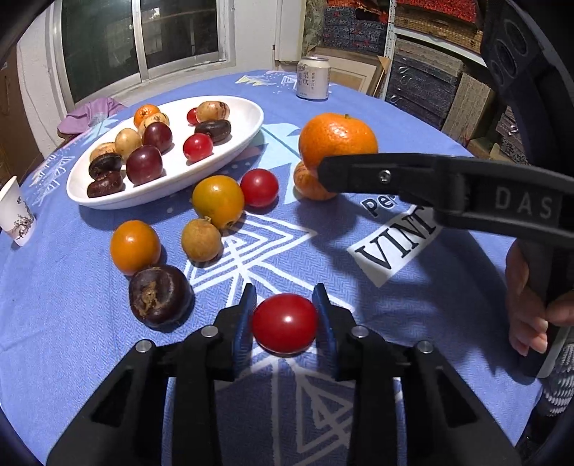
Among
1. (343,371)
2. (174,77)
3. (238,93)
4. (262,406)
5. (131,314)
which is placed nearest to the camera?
(343,371)

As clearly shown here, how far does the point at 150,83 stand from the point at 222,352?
58.59 inches

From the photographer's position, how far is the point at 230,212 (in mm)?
146

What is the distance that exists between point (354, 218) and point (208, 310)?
12.6 centimetres

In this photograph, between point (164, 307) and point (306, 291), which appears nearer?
point (164, 307)

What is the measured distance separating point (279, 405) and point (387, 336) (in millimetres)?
72

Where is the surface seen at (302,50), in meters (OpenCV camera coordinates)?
(0.142, -1.360, 1.178)

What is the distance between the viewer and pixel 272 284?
0.440ft

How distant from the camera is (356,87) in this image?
1014mm

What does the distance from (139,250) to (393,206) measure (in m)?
0.20

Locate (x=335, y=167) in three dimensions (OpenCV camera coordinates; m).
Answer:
(0.025, -0.033, 0.100)

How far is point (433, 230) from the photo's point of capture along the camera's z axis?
158mm

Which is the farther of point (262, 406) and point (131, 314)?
point (131, 314)

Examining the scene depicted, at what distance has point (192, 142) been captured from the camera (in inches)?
7.27

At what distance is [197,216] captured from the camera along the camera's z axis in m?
0.17

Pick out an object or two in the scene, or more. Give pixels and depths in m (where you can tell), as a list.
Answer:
- drink can [313,78]: 0.334 m
- paper cup [14,213]
- dark purple fruit [159,296]: 0.105 m
- red cherry tomato [285,323]: 0.095 m
- speckled fruit [310,184]: 0.163 m
- yellow-orange tomato [217,201]: 0.140 m

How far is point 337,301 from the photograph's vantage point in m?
0.13

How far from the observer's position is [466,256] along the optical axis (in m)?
0.14
